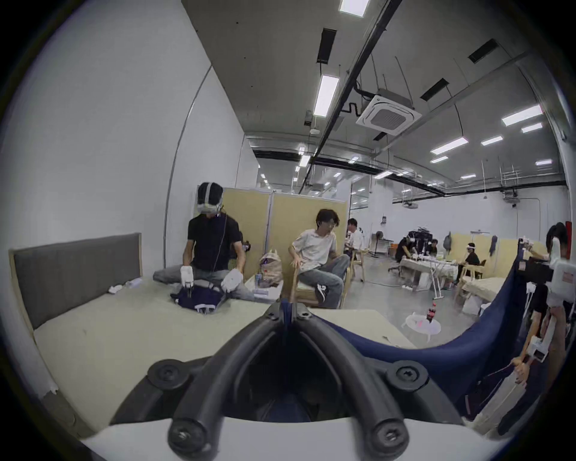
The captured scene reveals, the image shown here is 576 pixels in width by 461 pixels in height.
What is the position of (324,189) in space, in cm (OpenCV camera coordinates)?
(172.7, -199.3, 780.0)

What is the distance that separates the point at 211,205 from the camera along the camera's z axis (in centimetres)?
116.6

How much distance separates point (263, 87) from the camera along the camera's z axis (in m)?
4.088

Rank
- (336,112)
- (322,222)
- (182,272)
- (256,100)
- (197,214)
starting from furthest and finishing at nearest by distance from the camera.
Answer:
(256,100)
(336,112)
(197,214)
(322,222)
(182,272)

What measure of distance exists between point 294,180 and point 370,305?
614.7cm

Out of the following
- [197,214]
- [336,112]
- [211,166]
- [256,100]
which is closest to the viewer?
[197,214]

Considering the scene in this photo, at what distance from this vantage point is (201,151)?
6.511 ft

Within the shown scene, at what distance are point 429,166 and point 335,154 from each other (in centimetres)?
564.2

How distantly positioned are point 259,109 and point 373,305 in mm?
7051

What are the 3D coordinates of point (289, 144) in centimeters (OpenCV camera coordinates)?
(6.0, -387.7, 696.1)

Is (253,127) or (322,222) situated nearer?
(322,222)

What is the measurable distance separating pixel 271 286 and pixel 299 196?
114.2cm

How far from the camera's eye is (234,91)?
4.258 m

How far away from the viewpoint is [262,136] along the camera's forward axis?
6949 mm

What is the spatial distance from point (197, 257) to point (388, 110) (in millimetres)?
3694

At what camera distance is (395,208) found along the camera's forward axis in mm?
7517

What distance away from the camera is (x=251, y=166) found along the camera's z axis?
5.181 meters

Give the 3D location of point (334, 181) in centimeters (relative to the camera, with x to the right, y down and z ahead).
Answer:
(222.1, -238.8, 770.0)

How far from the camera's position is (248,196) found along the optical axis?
209.4cm

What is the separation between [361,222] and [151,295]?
8.198 m

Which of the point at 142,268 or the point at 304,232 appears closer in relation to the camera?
the point at 142,268

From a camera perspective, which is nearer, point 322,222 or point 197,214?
point 322,222

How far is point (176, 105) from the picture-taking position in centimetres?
118.0
